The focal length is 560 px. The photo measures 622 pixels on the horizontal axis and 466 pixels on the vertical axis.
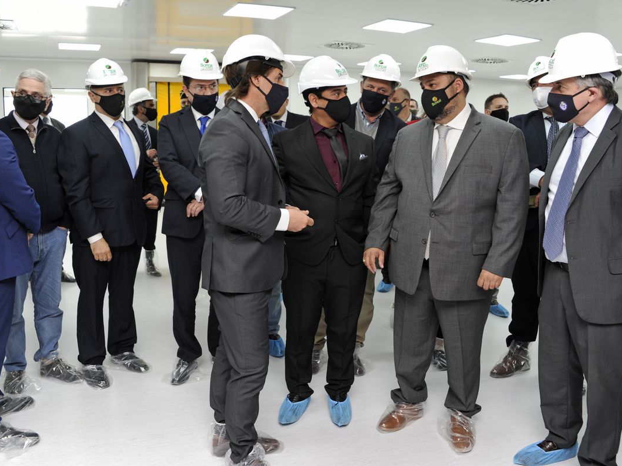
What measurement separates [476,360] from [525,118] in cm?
161

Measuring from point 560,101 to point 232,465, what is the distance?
2081 millimetres

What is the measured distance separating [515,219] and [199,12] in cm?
651

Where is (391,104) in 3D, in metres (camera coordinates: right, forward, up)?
(0.78, 5.46, 1.25)

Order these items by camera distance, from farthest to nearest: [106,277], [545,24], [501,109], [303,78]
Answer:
[545,24] → [501,109] → [106,277] → [303,78]

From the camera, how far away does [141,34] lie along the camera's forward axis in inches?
373

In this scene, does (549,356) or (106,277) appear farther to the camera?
(106,277)

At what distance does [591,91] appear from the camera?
2.27 meters

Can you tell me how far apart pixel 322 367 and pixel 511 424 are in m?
1.19

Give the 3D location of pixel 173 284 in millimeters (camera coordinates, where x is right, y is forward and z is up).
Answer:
(-846, 3422, -320)

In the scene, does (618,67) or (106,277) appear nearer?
(618,67)

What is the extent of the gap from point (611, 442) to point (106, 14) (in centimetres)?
796

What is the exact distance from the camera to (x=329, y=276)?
2.83 m

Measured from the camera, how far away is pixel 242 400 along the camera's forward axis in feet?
7.74

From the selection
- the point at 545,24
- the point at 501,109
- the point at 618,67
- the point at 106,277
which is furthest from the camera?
the point at 545,24

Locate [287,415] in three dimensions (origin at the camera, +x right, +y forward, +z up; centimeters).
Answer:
(-12, 289, -95)

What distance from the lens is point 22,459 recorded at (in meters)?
2.53

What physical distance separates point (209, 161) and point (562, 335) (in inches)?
67.6

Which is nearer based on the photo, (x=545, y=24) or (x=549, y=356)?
(x=549, y=356)

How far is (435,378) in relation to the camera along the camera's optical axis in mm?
3514

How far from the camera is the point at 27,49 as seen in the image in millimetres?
11378

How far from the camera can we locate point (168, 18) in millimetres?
8173

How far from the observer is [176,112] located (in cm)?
340
